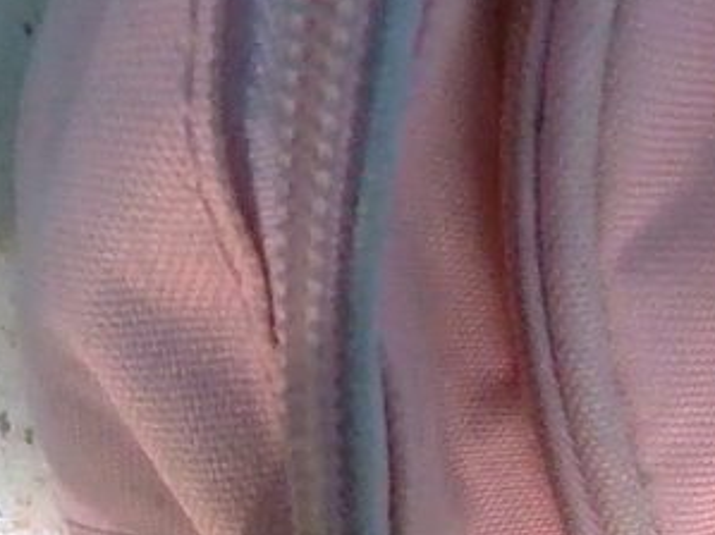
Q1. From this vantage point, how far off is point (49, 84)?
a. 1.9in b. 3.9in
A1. b

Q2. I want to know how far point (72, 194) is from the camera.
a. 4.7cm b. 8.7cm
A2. b

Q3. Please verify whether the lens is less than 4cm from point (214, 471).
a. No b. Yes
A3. a

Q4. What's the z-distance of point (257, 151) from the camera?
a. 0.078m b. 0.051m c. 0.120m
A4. a

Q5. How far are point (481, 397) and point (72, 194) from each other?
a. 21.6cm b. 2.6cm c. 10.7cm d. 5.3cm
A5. d

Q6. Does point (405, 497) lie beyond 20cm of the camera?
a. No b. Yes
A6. a

